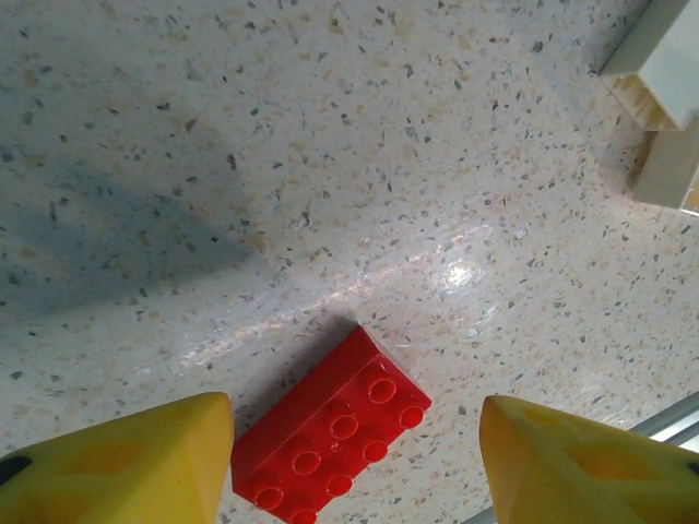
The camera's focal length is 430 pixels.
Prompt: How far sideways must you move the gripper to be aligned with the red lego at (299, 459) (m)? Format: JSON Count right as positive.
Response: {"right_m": -0.017}

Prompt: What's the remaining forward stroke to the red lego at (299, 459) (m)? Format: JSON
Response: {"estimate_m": 0.023}

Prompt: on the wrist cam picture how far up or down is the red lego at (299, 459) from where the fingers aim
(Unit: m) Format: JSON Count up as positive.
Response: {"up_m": -0.044}

